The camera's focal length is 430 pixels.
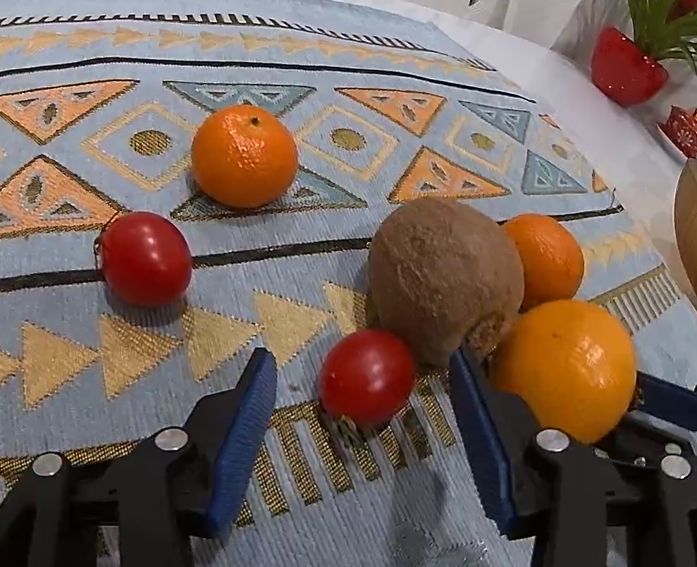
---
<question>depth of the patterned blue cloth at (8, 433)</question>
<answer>I'd estimate 9.0cm.</answer>
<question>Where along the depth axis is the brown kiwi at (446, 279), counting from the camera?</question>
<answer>Depth: 12.3cm.</answer>
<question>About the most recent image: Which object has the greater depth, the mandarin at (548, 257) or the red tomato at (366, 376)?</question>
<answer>The more distant is the mandarin.</answer>
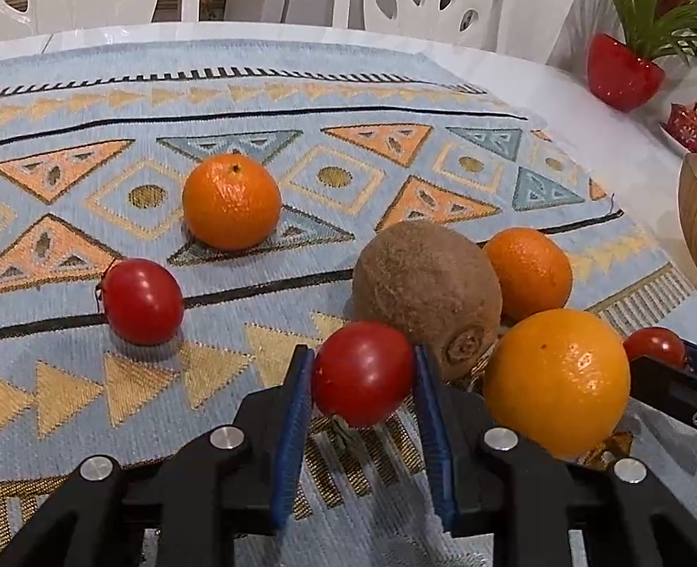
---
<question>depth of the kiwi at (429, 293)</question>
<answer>Around 12.9cm.</answer>
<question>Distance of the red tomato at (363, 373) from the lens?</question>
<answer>About 11.1cm.</answer>
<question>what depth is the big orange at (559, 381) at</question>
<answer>Its depth is about 12.2cm.</answer>
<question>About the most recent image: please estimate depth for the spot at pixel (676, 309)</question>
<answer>The camera is 23.2cm from the spot at pixel (676, 309).</answer>
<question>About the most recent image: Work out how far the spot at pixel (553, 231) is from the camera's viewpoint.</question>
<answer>25.4cm.</answer>
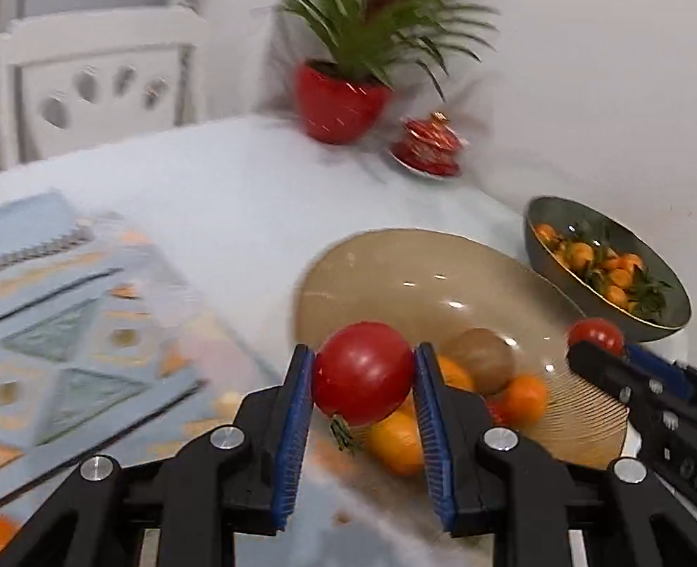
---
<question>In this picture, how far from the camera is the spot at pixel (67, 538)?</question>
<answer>5.2cm from the camera.</answer>
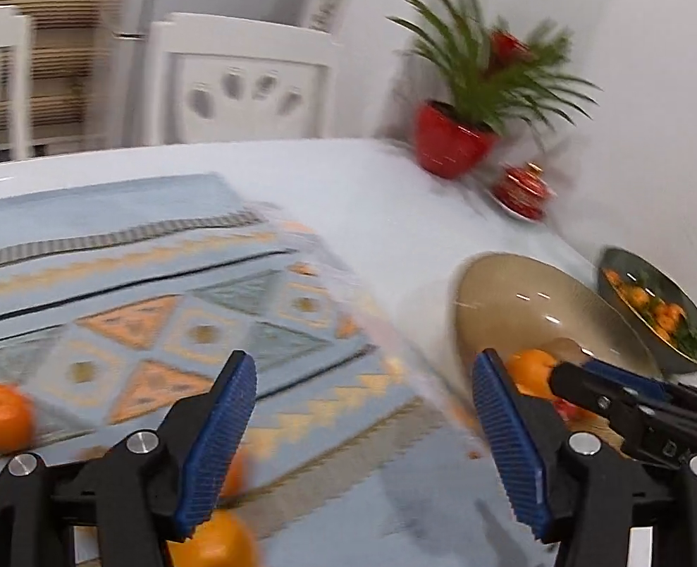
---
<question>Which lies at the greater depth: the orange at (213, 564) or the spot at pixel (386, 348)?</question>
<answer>That would be the spot at pixel (386, 348).</answer>
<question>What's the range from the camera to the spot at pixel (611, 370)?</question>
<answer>21.6cm from the camera.</answer>
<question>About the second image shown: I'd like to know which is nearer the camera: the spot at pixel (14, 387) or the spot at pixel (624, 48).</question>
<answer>Pretty sure it's the spot at pixel (14, 387).</answer>
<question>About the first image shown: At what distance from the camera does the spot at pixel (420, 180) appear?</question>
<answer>22.0cm, roughly.</answer>
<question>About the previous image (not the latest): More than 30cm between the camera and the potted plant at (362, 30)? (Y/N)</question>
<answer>Y</answer>
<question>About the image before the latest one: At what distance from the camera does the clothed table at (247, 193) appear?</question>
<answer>About 50.1cm.</answer>
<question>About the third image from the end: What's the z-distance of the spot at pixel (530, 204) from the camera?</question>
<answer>Close to 26.4cm.</answer>
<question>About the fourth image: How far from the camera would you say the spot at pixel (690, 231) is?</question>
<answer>57.9cm or so.</answer>
